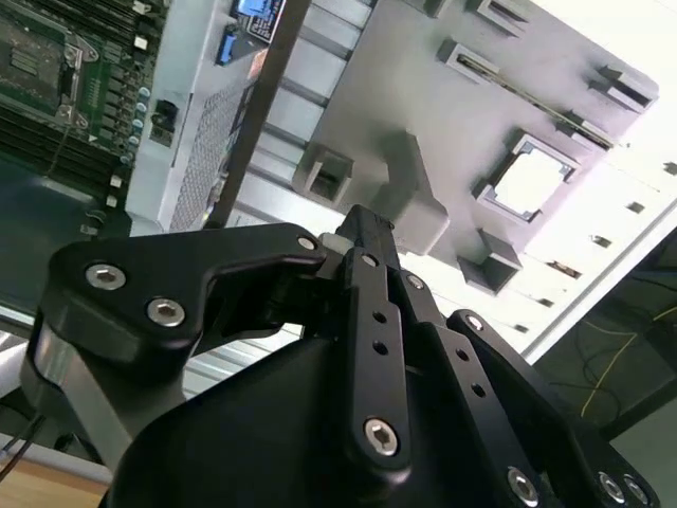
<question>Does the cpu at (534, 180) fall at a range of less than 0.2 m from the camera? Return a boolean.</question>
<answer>false</answer>
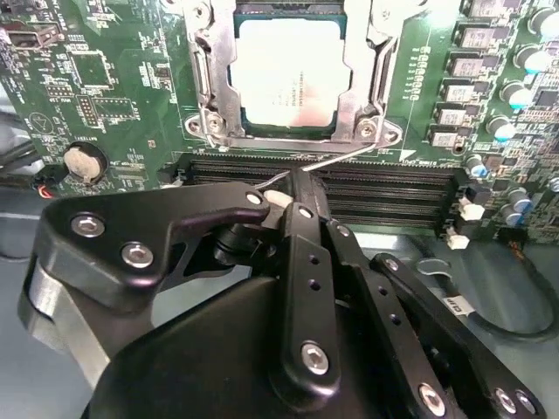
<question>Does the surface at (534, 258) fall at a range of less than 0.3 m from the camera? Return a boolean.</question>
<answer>true</answer>
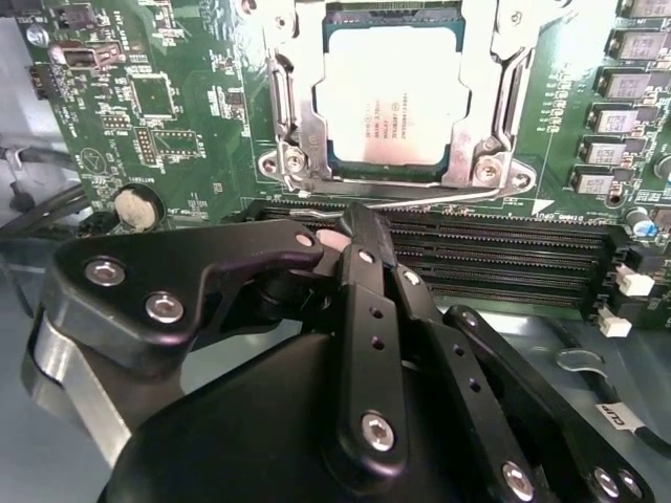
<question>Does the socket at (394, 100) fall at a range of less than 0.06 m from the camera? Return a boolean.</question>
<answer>false</answer>
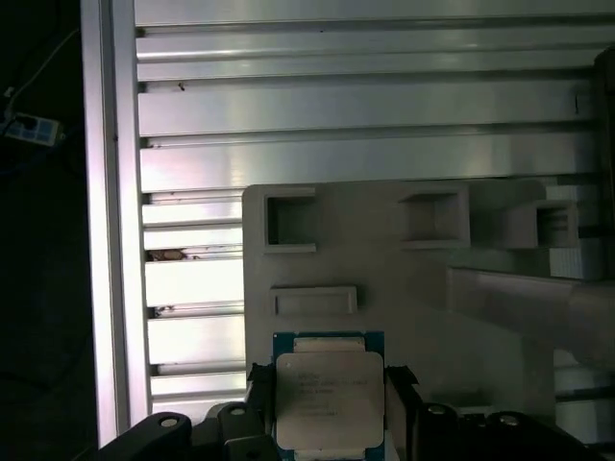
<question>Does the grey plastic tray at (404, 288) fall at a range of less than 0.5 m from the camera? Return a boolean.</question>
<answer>true</answer>
